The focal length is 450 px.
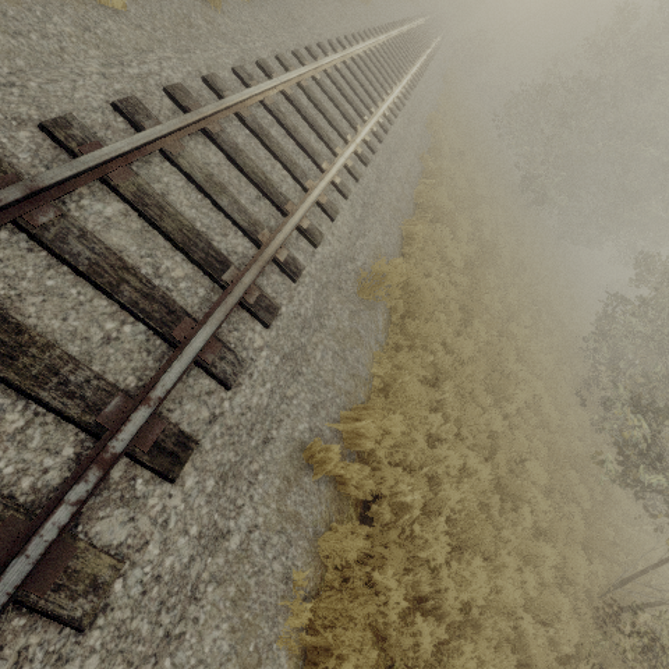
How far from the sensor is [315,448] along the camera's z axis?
4.32 metres

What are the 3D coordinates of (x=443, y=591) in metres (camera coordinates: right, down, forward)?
(1.35, 3.19, 5.13)

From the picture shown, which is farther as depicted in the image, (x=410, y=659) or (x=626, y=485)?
(x=626, y=485)

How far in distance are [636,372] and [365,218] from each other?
40.6 ft

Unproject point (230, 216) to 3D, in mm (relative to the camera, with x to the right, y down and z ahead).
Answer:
(-1136, -1291, 5301)

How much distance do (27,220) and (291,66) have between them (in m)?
7.18

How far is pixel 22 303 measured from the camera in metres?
3.25

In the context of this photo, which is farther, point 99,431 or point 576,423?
point 576,423

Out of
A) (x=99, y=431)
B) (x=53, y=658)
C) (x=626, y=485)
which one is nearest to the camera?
(x=53, y=658)

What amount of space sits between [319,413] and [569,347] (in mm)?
16086

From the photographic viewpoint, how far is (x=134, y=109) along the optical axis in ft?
16.7

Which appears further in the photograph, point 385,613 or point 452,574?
point 452,574

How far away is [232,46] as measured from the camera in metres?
7.89

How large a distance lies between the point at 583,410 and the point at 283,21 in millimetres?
14339

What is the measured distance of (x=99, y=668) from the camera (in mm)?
2427

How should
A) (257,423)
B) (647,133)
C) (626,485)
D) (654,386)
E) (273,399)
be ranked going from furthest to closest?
(647,133) → (654,386) → (626,485) → (273,399) → (257,423)

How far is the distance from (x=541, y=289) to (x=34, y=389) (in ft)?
65.0

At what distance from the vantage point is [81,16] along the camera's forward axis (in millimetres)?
5628

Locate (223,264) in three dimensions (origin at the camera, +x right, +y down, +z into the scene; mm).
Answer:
(-1107, -692, 4787)

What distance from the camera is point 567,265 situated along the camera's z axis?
31.6 m

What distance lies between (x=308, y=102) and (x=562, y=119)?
19.0 meters

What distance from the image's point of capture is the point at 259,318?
187 inches

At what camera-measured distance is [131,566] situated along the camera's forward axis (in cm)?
279
